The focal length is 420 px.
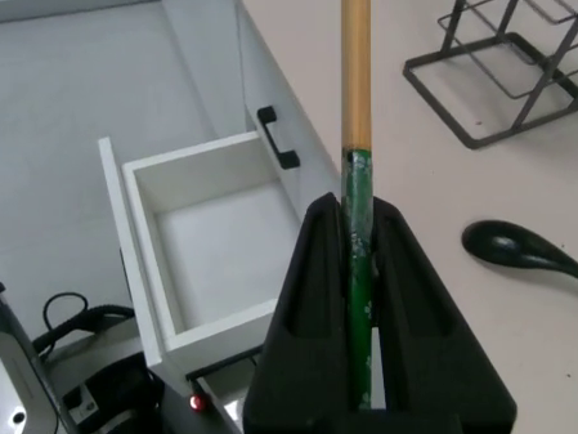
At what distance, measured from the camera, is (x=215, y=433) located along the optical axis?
0.75m

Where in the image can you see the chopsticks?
(354,67)

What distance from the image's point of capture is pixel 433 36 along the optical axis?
1.349ft

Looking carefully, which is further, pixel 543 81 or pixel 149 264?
pixel 149 264

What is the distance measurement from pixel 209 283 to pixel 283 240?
0.15m

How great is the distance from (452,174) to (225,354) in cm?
44.7

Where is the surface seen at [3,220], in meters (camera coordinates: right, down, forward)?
(-0.805, 0.011, 1.251)

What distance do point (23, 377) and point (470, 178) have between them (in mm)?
400

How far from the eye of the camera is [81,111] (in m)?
1.41

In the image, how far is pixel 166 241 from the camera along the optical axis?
76.9 centimetres

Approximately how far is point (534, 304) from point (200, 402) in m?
0.64

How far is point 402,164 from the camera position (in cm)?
34.9

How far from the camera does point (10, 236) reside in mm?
1225

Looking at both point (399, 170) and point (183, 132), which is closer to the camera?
point (399, 170)

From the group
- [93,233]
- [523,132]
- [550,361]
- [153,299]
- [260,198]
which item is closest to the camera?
[550,361]

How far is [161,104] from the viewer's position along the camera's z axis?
4.569ft

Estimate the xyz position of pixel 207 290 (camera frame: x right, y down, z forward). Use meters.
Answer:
(-0.134, 0.124, 0.718)

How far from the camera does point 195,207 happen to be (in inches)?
31.52
